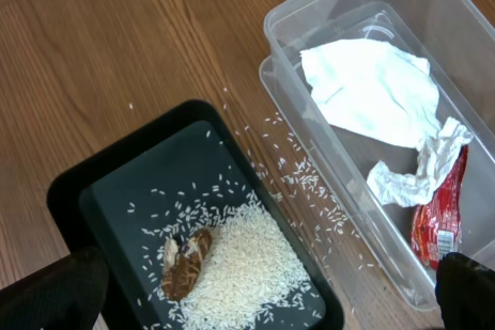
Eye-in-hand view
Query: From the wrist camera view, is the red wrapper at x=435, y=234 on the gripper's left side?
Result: nope
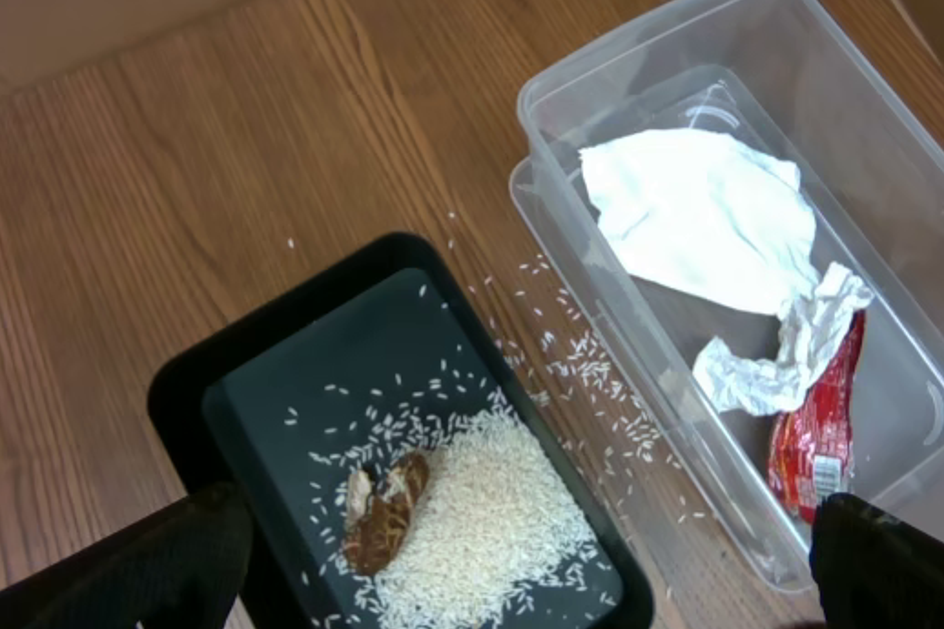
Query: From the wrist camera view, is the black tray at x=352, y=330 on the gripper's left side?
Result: yep
